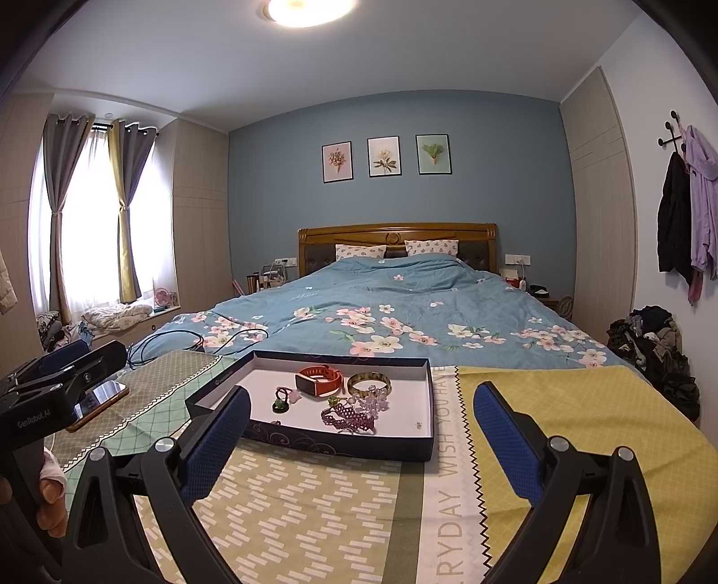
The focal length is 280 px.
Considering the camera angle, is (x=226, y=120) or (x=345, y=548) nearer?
(x=345, y=548)

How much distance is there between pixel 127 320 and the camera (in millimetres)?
1597

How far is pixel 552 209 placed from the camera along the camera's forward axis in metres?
1.928

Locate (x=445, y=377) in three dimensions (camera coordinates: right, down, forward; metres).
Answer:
(0.129, 0.101, 0.396)

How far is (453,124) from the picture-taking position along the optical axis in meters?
1.970

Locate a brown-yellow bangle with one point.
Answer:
(369, 383)

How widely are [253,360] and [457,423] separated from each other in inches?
13.53

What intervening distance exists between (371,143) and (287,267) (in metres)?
1.461

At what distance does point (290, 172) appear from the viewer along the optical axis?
2464mm

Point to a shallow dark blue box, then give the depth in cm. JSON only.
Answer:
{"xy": [314, 443], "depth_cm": 25.2}

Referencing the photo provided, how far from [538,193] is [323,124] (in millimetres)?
2136

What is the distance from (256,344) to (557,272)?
2528 millimetres

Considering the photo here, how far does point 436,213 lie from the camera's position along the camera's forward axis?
223.6 cm

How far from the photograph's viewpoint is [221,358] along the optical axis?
0.487 meters

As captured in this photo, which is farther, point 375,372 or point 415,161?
point 415,161

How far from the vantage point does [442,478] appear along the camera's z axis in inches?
8.28

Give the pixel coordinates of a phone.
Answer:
[101,398]

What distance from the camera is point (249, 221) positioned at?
2.707m

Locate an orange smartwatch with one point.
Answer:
[320, 380]

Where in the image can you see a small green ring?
[279,405]

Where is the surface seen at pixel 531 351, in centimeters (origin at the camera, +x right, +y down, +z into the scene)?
(46.9, 10.9, 64.8)

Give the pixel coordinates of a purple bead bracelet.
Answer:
[348,418]

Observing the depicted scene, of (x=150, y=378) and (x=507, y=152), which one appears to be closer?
(x=150, y=378)
